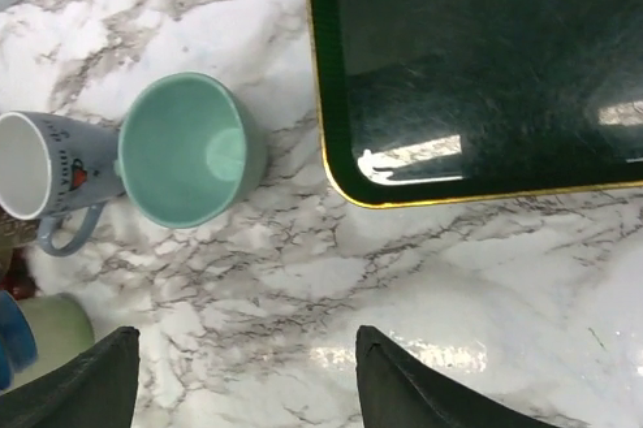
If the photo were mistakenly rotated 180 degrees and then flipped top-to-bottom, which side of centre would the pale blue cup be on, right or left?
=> Right
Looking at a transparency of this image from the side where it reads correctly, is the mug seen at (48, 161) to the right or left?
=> Left
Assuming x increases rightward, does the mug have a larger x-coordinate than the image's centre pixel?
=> No
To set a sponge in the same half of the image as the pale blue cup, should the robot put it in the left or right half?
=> Left
